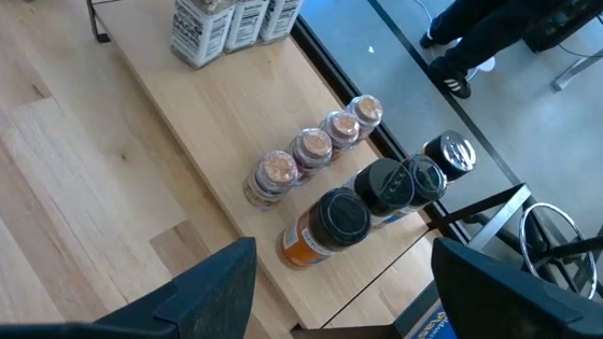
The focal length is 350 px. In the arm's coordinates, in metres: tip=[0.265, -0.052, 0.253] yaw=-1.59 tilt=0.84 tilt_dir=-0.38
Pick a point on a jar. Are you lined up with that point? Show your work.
Jar: pixel (330, 228)
Where the gripper would land if lowered straight down: (222, 313)
Offset right in the image ≈ 0.049 m
Offset up in the image ≈ 0.049 m
Image right, in the arm's axes = (cos(yaw), sin(yaw)) = (cos(-1.59), sin(-1.59)) = (-0.019, -1.000)
Image up, in the arm's axes = (-sin(yaw), cos(yaw)) = (1.000, -0.019)
Move = offset right × image right + offset up × image up = 0.049 × (-0.019, -1.000) + 0.049 × (1.000, -0.019) = (0.048, -0.050) m
New position = tip + move = (0.265, -0.052) + (0.048, -0.050) = (0.313, -0.102) m
Distance to move = √(0.048² + (-0.050)²) = 0.069 m
Lined up (within 0.02 m)? 0.069 ≥ 0.02, so no
